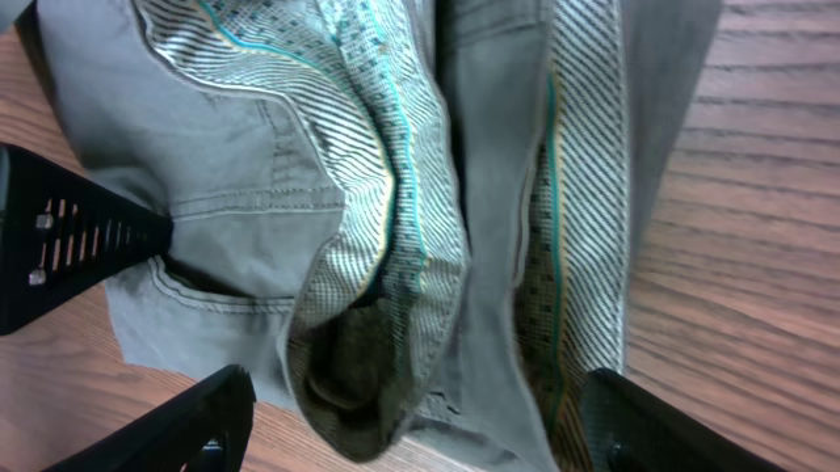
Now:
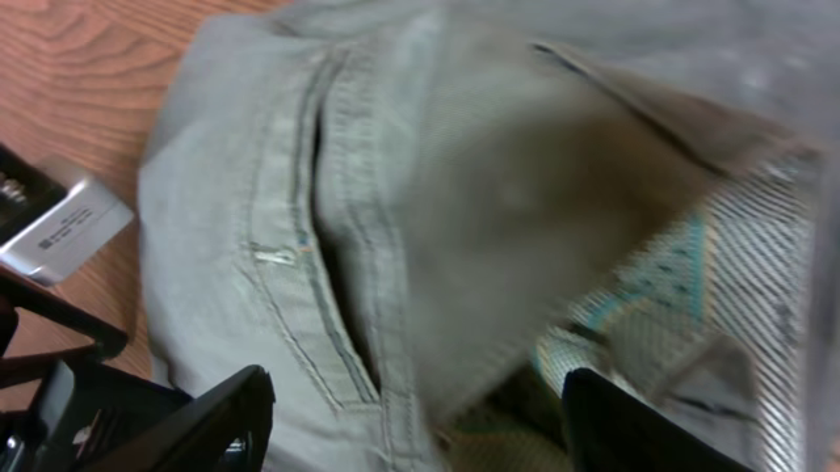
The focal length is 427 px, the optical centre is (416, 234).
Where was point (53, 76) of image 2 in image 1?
out of view
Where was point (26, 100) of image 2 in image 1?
out of view
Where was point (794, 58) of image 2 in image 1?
out of view
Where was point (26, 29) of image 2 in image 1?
out of view
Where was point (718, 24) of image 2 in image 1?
out of view
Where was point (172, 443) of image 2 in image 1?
on the gripper
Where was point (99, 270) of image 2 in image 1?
[61, 149]
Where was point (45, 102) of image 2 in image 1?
out of view
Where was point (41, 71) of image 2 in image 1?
out of view
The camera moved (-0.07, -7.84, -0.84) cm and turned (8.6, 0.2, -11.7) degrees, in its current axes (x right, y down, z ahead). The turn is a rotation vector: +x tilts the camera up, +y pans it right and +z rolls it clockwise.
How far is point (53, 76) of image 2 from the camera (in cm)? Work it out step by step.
In image 1: out of view, so can't triangulate
Depth by eye: about 28.4 cm
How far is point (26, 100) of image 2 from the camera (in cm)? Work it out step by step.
In image 1: out of view, so can't triangulate
Depth by eye: about 29.6 cm
